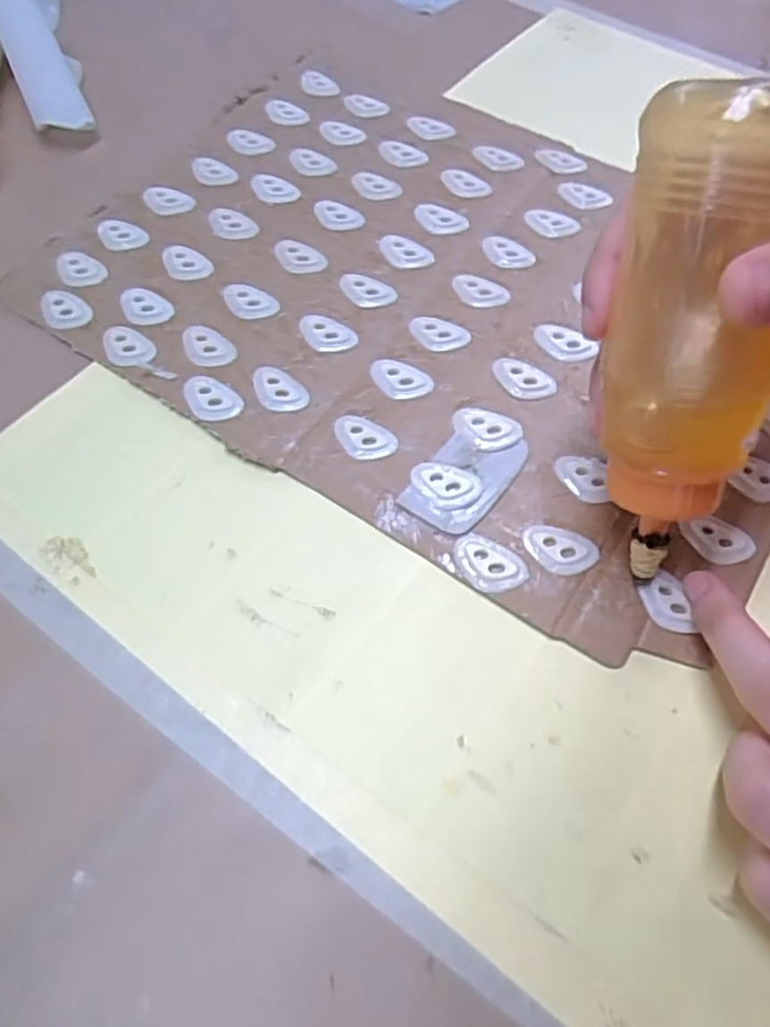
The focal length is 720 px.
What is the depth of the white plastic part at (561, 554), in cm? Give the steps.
Edge pixels: (522, 536), (598, 560)
True size: about 2.8 cm
Size in the image = sqrt((598 - 522)^2 + (560 - 536)^2) = 80 px
Depth = focal length * true size / size in the image = 720 * 2.8 / 80 = 25.2 cm
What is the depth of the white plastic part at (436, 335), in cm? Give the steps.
Edge pixels: (409, 323), (468, 344)
True size: about 2.6 cm
Size in the image = sqrt((468 - 409)^2 + (344 - 323)^2) = 63 px
Depth = focal length * true size / size in the image = 720 * 2.6 / 63 = 29.7 cm
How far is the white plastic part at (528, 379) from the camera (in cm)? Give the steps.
Edge pixels: (493, 363), (555, 393)
True size: about 2.7 cm
Size in the image = sqrt((555 - 493)^2 + (393 - 363)^2) = 69 px
Depth = focal length * true size / size in the image = 720 * 2.7 / 69 = 28.2 cm
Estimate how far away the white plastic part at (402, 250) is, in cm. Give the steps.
Edge pixels: (378, 245), (434, 262)
True size: about 2.6 cm
Size in the image = sqrt((434 - 378)^2 + (262 - 245)^2) = 59 px
Depth = focal length * true size / size in the image = 720 * 2.6 / 59 = 31.7 cm
